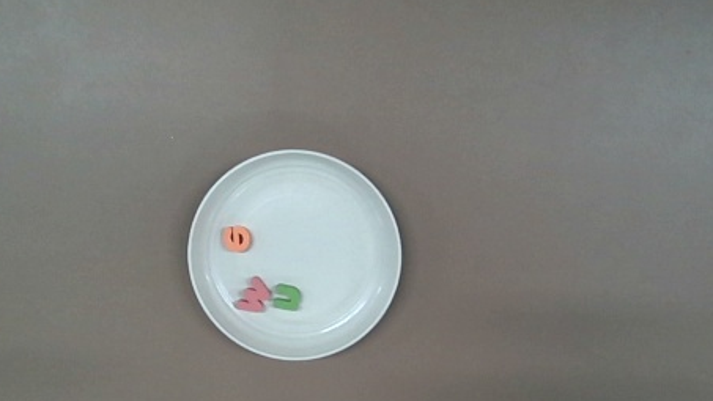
object width the beige plate	0.202 m
lens-to-beige plate distance	0.575 m
